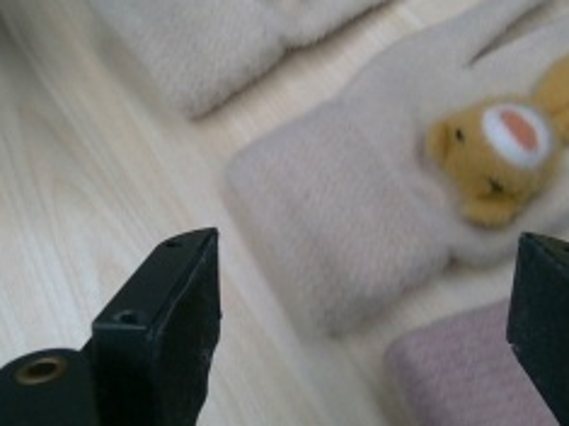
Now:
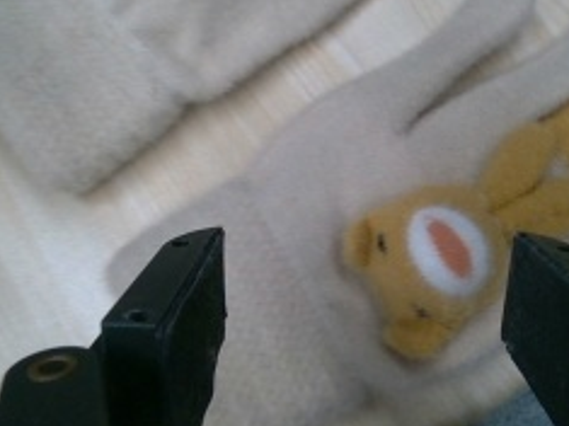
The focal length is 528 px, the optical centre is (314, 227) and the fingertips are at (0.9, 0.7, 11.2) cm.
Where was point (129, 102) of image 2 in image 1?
[244, 41]
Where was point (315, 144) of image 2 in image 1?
[396, 73]
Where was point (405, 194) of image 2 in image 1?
[473, 105]
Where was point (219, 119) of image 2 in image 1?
[310, 65]
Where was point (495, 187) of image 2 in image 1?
[547, 99]
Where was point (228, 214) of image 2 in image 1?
[327, 123]
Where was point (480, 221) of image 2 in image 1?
[541, 114]
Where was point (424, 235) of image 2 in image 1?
[497, 120]
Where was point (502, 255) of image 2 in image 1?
[558, 144]
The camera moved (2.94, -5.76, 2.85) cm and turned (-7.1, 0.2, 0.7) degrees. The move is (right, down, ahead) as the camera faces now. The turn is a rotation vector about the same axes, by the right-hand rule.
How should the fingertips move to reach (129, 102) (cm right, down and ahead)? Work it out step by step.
Same point in image 1: (244, 41)
Lens distortion: small
Without the rotation = (244, 41) rotated by (7.1, -0.2, -0.7) degrees = (235, -35)
Shift in y = -35 - 102 = -137 px
Pixels from centre = -35 - 227 = -262 px
Depth = (focal length * move down - pixels from centre * move ahead) / shift = (528 * (-5.76) - (-262) * 2.85) / (-137) = (-3041.28 - (-746.7)) / (-137) = -2294.58 / (-137) = 16.7 cm
Right of the camera = (x - centre x) * depth / focal length = (129 - 314) * 16.7 / 528 = -5.9 cm
Down from the camera = (y - centre y) * depth / focal length = (102 - 227) * 16.7 / 528 = -4.0 cm
Offset = (right, down, depth) - fingertips = (-5.9, -4.0, 16.7) - (0.9, 0.7, 11.2) = (-6.8, -4.7, 5.5) cm
Is that point where the fingertips would close? no
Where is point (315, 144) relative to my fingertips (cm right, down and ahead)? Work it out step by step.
Same point in image 1: (396, 73)
Lens distortion: small
Without the rotation = (396, 73) rotated by (7.1, -0.2, -0.7) degrees = (395, -2)
Shift in y = -2 - 144 = -146 px
Pixels from centre = -2 - 227 = -229 px
Depth = (focal length * move down - pixels from centre * move ahead) / shift = (528 * (-5.76) - (-229) * 2.85) / (-146) = (-3041.28 - (-652.65)) / (-146) = -2388.63 / (-146) = 16.4 cm
Right of the camera = (x - centre x) * depth / focal length = (315 - 314) * 16.4 / 528 = 0.0 cm
Down from the camera = (y - centre y) * depth / focal length = (144 - 227) * 16.4 / 528 = -2.6 cm
Offset = (right, down, depth) - fingertips = (0.0, -2.6, 16.4) - (0.9, 0.7, 11.2) = (-0.9, -3.3, 5.2) cm
Is that point where the fingertips would close? no
